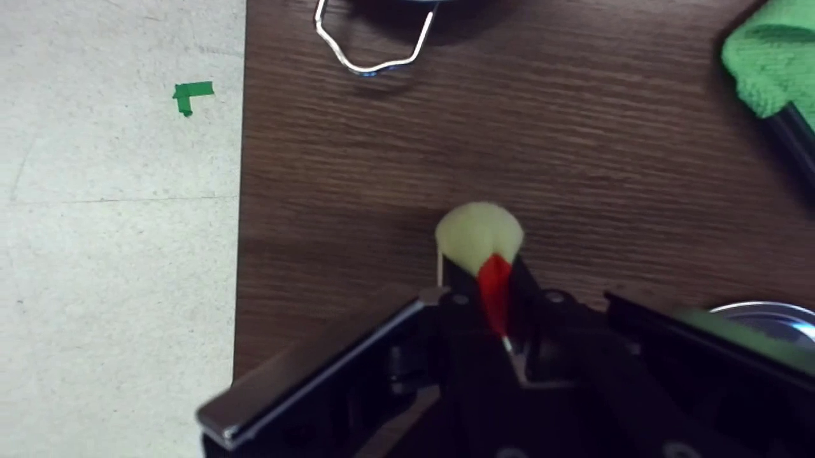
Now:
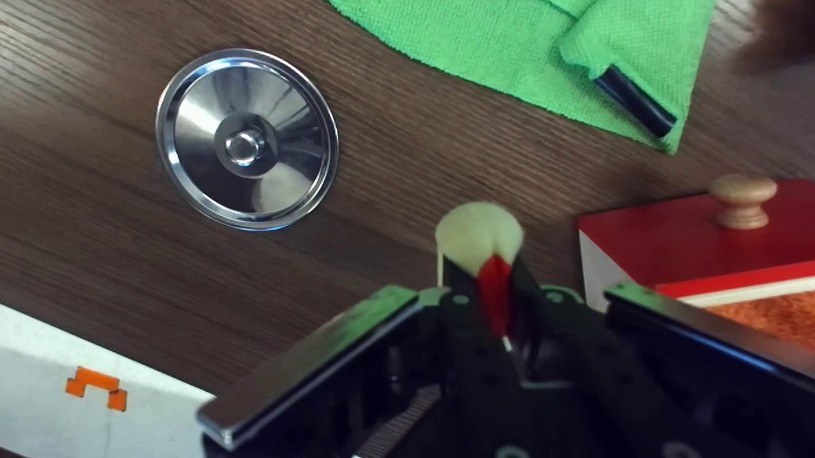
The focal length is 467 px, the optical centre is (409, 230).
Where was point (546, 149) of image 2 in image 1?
out of view
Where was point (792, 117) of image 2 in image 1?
out of view
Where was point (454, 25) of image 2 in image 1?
out of view
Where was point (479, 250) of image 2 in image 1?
moved
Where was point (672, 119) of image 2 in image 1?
out of view
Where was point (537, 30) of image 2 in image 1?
out of view
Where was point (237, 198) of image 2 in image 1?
out of view
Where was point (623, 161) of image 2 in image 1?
out of view
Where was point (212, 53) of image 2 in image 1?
hidden
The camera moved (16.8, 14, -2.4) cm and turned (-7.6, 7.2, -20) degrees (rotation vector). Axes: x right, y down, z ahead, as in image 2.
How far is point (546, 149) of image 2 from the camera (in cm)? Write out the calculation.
Same point in image 1: out of view, so can't triangulate
Estimated depth ≈ 25.2 cm
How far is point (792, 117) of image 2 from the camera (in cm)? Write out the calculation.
Same point in image 1: out of view, so can't triangulate
Estimated depth ≈ 24.2 cm
